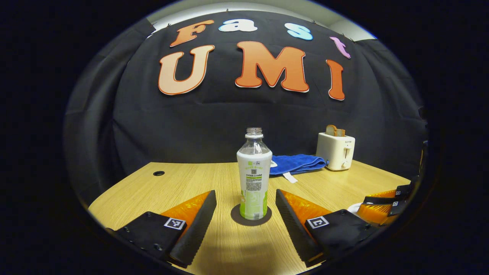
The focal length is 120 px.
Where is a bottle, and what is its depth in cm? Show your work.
Location: (253, 155)
Endpoints: (239, 173), (269, 173)
Size in the image = 269 − 239 = 30 px
Actual size ≈ 4.7 cm
Depth = focal length × actual size / size in the image = 120 × 4.7 / 30 = 18.8 cm
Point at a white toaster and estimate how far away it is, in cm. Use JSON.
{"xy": [335, 146], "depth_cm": 40.2}
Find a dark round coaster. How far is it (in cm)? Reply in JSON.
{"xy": [240, 220], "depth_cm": 20.4}
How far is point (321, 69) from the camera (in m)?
0.473
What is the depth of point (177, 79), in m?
0.428
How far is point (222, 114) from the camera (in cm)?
49.7
